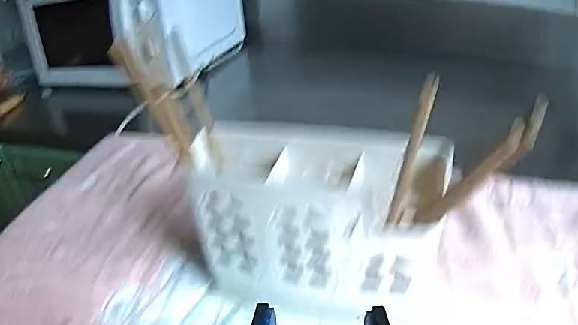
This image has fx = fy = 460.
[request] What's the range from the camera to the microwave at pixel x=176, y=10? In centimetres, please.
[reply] It's 78.2 centimetres away.
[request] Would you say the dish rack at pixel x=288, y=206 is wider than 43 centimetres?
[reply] No.
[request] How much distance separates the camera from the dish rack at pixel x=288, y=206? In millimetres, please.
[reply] That's 317 millimetres.
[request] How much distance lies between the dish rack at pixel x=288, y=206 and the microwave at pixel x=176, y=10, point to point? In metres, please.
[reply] Close to 0.637 metres.
